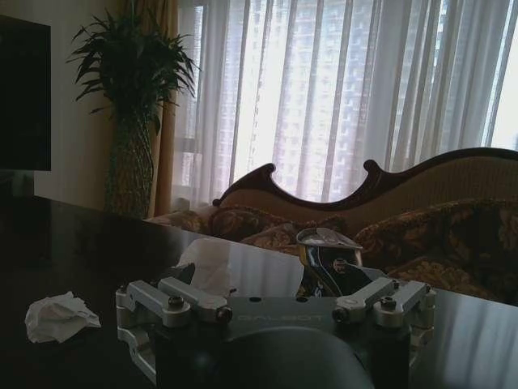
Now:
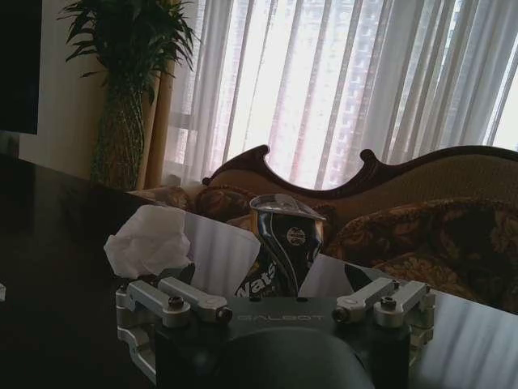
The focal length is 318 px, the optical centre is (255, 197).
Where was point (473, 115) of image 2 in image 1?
[468, 117]
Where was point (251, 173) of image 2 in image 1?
[259, 191]
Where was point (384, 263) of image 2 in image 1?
[398, 269]
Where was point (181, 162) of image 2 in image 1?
[189, 185]
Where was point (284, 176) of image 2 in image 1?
[291, 191]
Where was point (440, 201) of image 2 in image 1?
[446, 204]
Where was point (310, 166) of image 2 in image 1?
[315, 178]
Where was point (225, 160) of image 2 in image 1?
[232, 179]
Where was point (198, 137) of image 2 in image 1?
[204, 159]
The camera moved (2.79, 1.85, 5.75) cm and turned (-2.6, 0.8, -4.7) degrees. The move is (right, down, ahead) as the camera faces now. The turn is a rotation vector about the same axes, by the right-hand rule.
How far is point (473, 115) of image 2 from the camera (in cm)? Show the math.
Same point in image 1: (468, 117)
Lens distortion: small
With the camera's turn undone = (468, 117) rotated by (2.6, -0.8, 4.7) degrees = (470, 120)
Disparity in y = 120 - 115 = 5 px, too small to triangulate
Estimated depth ≈ 187.0 cm
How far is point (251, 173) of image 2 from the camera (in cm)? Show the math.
Same point in image 1: (259, 191)
Lens distortion: small
With the camera's turn undone = (259, 191) rotated by (2.6, -0.8, 4.7) degrees = (256, 177)
Disparity in x = 256 - 251 = 5 px, too small to triangulate
Estimated depth ≈ 178.5 cm
